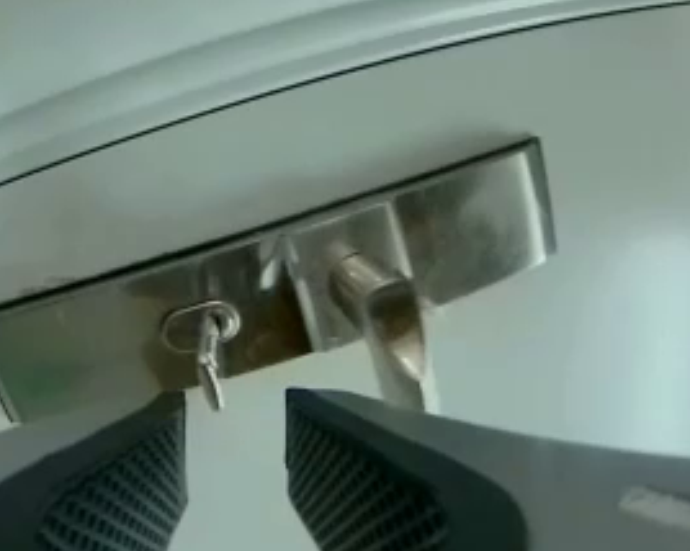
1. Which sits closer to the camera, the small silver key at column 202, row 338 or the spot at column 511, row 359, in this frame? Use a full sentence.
Between the small silver key at column 202, row 338 and the spot at column 511, row 359, the one closer to the camera is the small silver key at column 202, row 338.
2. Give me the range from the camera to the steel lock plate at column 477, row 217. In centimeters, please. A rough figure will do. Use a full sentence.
Seen from the camera, the steel lock plate at column 477, row 217 lies at a depth of 21 cm.
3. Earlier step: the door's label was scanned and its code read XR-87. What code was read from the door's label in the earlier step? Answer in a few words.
XR-87
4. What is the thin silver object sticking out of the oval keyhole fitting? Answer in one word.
Key
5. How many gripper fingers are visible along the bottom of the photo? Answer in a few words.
Two fingers
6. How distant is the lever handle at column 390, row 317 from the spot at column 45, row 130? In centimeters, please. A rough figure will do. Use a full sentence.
The 3D distance between the spot at column 45, row 130 and the lever handle at column 390, row 317 comes to 17 cm.
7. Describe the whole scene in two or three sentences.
A shiny metal plate is mounted at a tilt on a pale surface, with a key in its lock and a lever handle beside it. Two dark gripper fingers with ridged, grid-like inner faces reach in from the bottom of the view.
